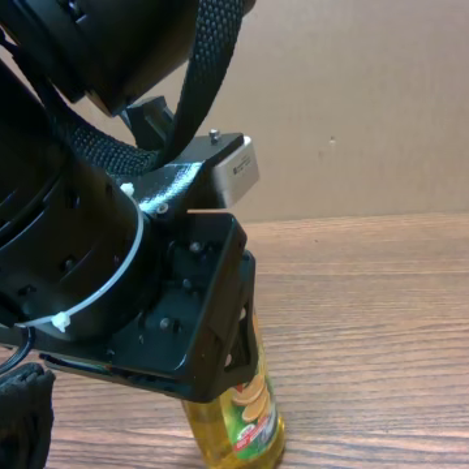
<question>Should the end effector go left or right so it's aligned with the bottle?</question>
<answer>left</answer>
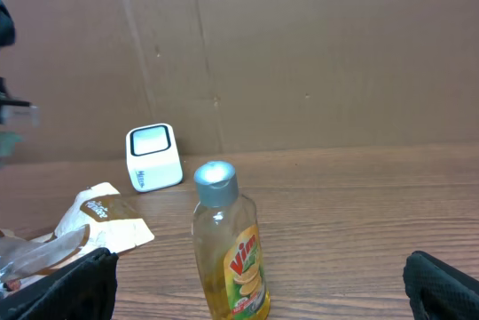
<question>Should the end effector go left or right so it's aligned with the bottle?</question>
<answer>left</answer>
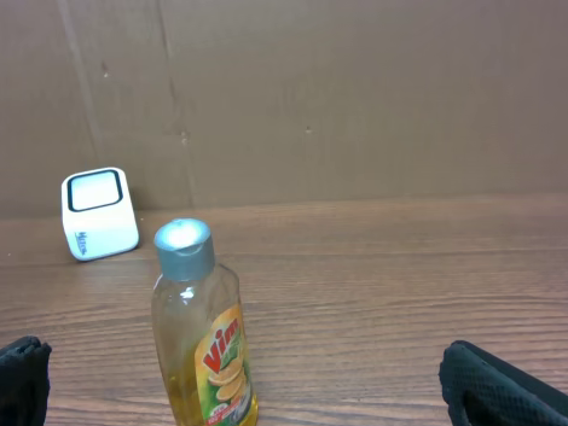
<question>Should the end effector go left or right so it's aligned with the bottle?</question>
<answer>left</answer>
